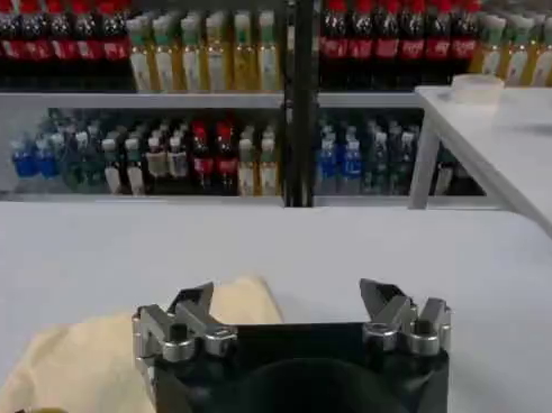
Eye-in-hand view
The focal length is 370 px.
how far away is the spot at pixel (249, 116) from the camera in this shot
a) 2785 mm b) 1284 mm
b)
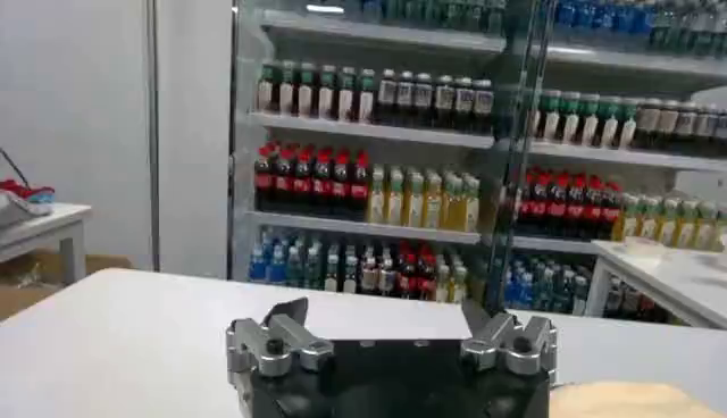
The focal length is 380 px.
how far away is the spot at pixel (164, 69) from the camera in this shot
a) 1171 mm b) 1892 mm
b)
